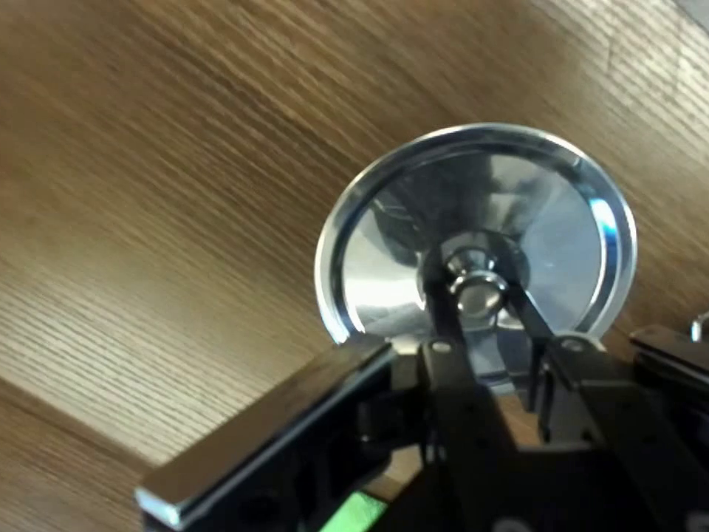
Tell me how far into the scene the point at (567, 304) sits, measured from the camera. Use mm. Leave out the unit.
176

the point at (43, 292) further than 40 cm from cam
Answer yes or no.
No.

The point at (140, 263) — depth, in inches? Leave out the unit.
9.1

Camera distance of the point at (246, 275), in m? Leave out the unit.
0.228

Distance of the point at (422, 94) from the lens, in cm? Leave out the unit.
19.4

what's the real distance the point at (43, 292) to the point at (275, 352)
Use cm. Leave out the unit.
10.2

